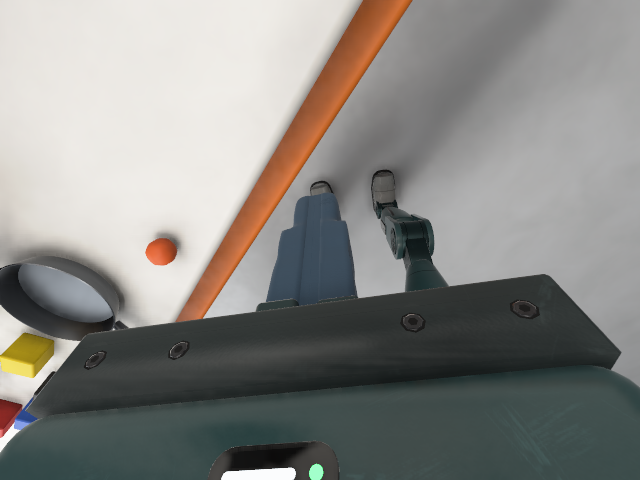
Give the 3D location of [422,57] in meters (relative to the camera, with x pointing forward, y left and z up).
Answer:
(0.972, -0.339, 0.604)

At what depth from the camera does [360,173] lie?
47.42 inches

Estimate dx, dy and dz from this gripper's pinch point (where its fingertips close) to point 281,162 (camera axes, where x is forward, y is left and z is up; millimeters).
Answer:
(289, 57, 102)

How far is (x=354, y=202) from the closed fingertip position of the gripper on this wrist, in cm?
114.8

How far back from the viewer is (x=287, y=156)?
43.6cm

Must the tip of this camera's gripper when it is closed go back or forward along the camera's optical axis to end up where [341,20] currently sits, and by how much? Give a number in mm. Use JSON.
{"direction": "forward", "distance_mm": 144}

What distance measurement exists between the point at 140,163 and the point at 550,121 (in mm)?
1330

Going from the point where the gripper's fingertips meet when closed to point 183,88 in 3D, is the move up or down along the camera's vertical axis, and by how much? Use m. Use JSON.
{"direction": "up", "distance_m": 0.156}

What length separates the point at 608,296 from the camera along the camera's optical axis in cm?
158.0

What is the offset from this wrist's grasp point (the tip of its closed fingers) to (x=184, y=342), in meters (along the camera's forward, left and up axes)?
(-0.086, 0.030, -0.038)

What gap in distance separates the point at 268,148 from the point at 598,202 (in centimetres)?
154.8

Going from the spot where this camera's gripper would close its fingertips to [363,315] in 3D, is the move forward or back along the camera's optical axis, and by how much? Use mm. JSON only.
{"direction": "back", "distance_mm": 90}

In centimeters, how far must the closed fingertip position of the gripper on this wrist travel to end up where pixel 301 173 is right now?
109.0

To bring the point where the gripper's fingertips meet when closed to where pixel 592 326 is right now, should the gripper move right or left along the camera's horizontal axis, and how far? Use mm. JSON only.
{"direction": "right", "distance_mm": 47}

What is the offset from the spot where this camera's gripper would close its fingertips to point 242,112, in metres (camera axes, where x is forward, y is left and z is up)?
(0.193, 0.091, 0.135)

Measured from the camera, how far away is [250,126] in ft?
1.162

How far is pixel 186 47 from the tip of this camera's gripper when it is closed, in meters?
0.283

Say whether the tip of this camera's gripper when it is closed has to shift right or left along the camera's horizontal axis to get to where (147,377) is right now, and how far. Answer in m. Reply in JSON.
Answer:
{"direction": "left", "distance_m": 0.035}

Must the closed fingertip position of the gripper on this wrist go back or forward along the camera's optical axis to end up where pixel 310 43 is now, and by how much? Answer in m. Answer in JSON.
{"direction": "forward", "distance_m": 0.154}

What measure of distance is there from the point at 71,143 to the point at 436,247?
53.86 inches
